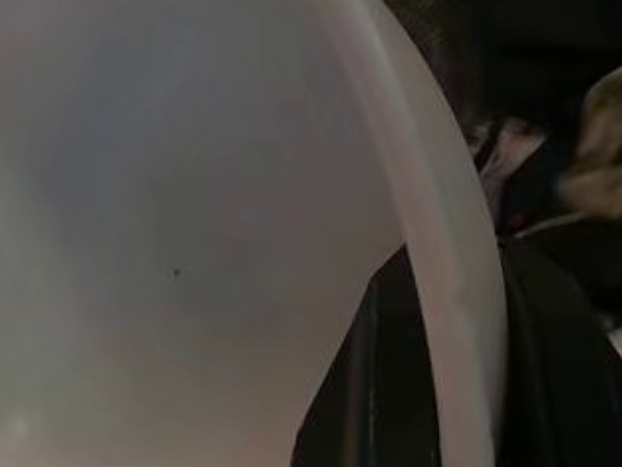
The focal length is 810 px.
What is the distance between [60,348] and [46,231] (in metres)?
0.023

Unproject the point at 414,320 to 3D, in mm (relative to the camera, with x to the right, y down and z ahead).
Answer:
(10, 8, 79)

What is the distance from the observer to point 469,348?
68 mm

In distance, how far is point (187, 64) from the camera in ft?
0.411

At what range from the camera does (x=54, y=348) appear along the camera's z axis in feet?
0.542

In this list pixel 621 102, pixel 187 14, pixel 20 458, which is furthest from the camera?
pixel 621 102

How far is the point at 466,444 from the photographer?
6.8 centimetres

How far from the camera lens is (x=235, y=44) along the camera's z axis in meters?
0.114

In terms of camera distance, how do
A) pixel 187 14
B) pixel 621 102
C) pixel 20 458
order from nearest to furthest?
1. pixel 187 14
2. pixel 20 458
3. pixel 621 102

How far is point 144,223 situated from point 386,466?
0.298 feet

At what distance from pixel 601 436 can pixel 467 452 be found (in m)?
0.011

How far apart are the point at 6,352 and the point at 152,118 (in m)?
0.062

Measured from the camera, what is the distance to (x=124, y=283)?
155 millimetres

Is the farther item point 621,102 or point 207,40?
point 621,102

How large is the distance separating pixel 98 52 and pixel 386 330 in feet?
0.272

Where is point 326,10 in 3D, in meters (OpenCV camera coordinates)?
(0.001, -0.019, 0.068)

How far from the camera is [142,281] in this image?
0.152 metres

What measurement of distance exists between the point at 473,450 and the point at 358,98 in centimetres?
3.1

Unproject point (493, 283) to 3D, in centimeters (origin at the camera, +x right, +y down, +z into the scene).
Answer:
(1.8, 0.5, 7.9)

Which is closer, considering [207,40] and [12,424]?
[207,40]

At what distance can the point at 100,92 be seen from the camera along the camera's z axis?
14.2cm

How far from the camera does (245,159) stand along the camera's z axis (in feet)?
0.407
